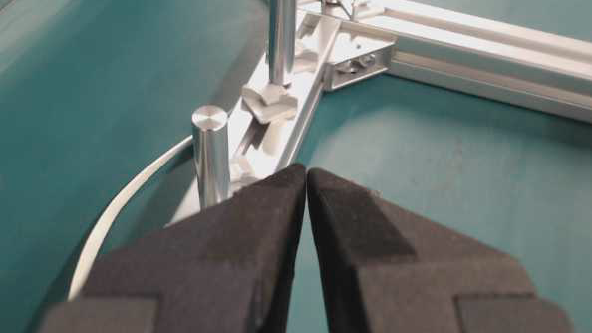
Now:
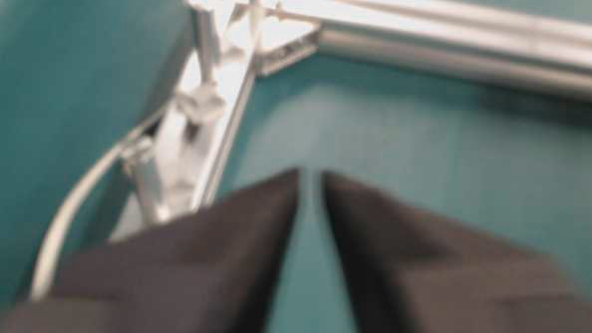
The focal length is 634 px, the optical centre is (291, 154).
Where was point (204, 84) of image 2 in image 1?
[273, 85]
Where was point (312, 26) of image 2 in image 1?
[384, 42]
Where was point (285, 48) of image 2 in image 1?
[355, 63]
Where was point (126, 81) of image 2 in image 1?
[186, 85]
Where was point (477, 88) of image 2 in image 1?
[554, 122]
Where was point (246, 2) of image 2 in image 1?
[319, 13]
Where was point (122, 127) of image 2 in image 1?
[182, 128]
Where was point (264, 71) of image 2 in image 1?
[332, 85]
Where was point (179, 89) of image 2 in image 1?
[248, 86]
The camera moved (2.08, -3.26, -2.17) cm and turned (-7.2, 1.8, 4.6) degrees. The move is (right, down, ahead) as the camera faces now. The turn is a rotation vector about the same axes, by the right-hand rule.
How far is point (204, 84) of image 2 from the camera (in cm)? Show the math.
In image 1: (273, 85)
Lens distortion: small
Corrected for the turn = (273, 85) rotated by (7.2, -1.8, -4.6) degrees = (244, 5)
Parallax in y = 5 - 84 = -79 px
Pixels from centre = 5 - 154 = -149 px
Depth = (focal length × move down - pixels from centre × move ahead) / parallax = (634 × (-3.26) - (-149) × (-2.17)) / (-79) = (-2066.84 - 323.33) / (-79) = -2390.17 / (-79) = 30.3 cm
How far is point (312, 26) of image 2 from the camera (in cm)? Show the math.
In image 1: (384, 42)
Lens distortion: small
Corrected for the turn = (384, 42) rotated by (7.2, -1.8, -4.6) degrees = (354, -48)
Parallax in y = -48 - 26 = -74 px
Pixels from centre = -48 - 154 = -202 px
Depth = (focal length × move down - pixels from centre × move ahead) / parallax = (634 × (-3.26) - (-202) × (-2.17)) / (-74) = (-2066.84 - 438.34) / (-74) = -2505.18 / (-74) = 33.9 cm
